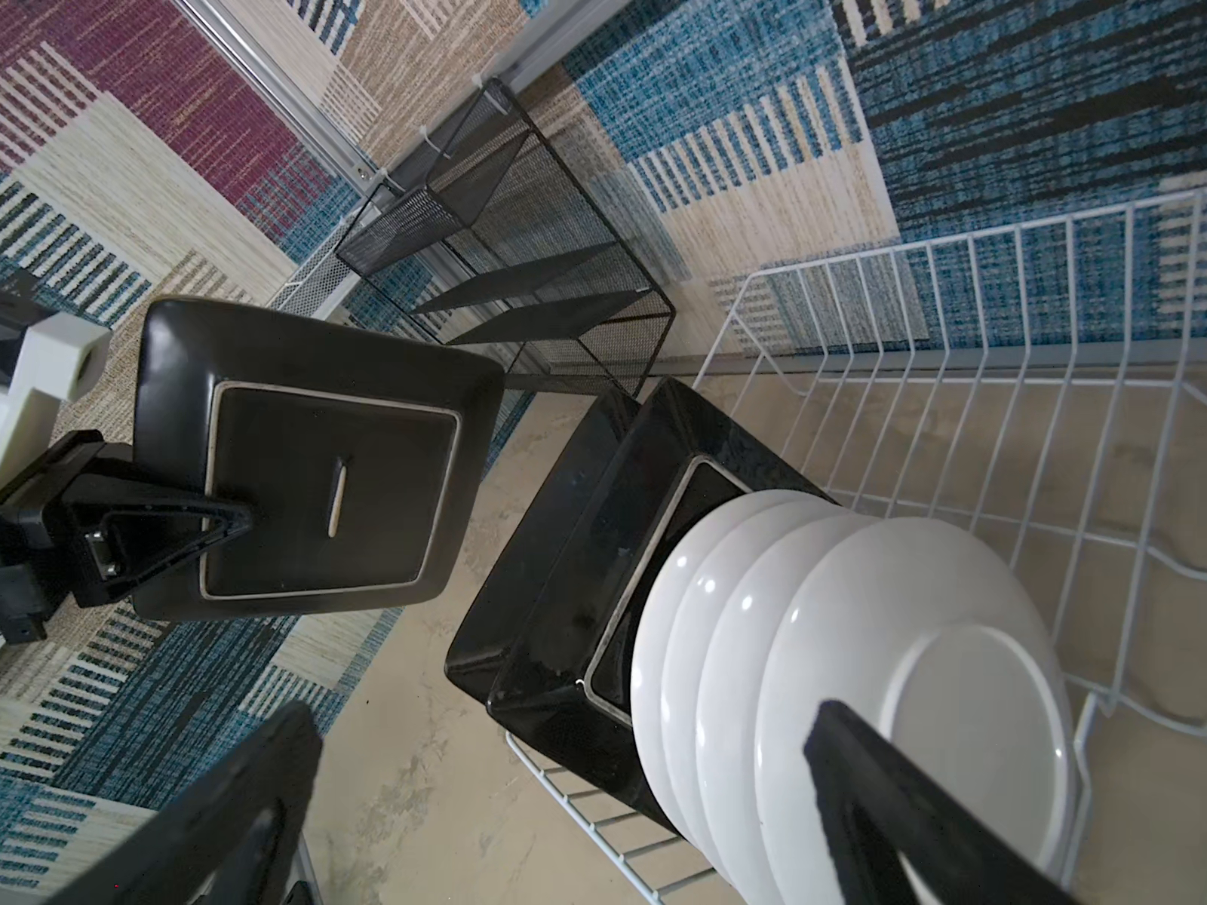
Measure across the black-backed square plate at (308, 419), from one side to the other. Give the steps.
Actual size ≈ 18.4 cm
Opposite edges: (301, 612), (325, 323)
Size in pixels = √((325 − 301)² + (612 − 323)²) = 290 px
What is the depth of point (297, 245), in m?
0.739
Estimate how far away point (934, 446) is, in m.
0.411
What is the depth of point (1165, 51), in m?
0.269
